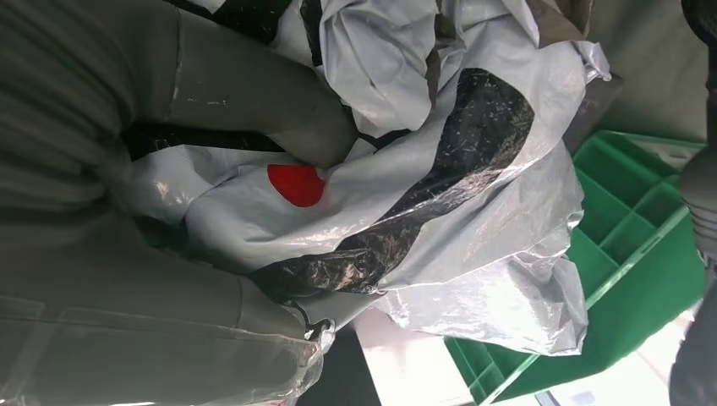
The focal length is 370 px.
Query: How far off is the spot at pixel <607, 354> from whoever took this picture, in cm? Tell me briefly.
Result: About 52.4 cm from the camera.
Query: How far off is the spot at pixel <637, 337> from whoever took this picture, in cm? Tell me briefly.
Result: About 49.1 cm from the camera.
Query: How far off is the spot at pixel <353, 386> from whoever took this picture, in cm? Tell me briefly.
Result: About 34.9 cm from the camera.
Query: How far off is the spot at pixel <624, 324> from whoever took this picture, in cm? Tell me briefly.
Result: About 50.5 cm from the camera.
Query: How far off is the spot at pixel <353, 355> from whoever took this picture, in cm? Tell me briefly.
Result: About 37.4 cm from the camera.
